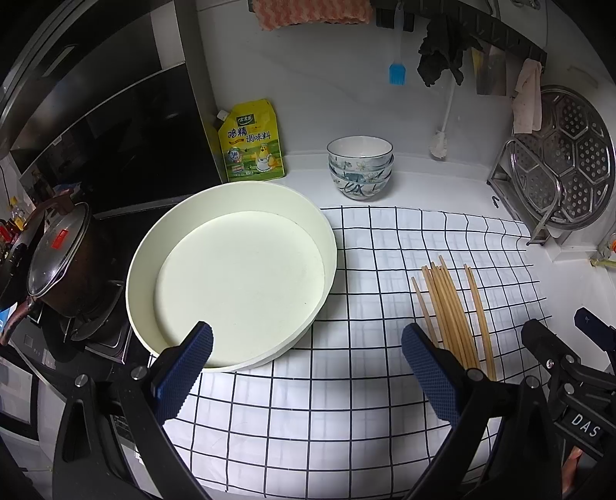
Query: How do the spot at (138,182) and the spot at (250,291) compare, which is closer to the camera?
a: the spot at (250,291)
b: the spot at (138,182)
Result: a
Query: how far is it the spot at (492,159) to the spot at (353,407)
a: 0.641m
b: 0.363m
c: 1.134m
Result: a
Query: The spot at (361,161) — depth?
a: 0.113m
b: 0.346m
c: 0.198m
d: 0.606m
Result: b
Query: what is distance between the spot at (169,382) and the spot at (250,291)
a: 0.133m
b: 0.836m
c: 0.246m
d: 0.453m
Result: c
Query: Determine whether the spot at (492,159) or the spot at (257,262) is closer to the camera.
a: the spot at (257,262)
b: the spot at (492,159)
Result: a
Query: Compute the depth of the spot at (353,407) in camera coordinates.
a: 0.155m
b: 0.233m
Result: b
